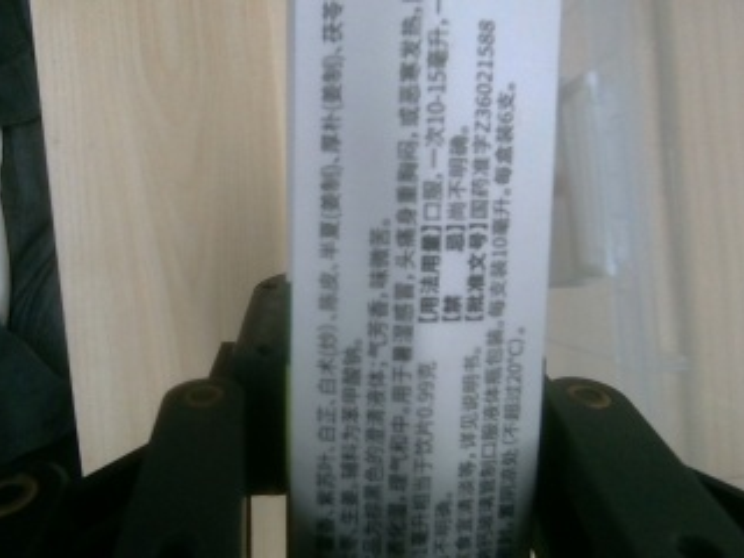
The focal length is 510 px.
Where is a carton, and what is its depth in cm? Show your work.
Location: (424, 175)
Opposite edges: (292, 278), (548, 279)
Size in pixels = √((548 − 292)² + (279 − 278)²) = 256 px
Physical size ≈ 3.3 cm
Distance from the camera = focal length × physical size ÷ size in pixels = 510 × 3.3 ÷ 256 = 6.6 cm
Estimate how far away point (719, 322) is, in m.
0.265
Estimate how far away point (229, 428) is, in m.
0.066
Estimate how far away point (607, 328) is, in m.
0.261
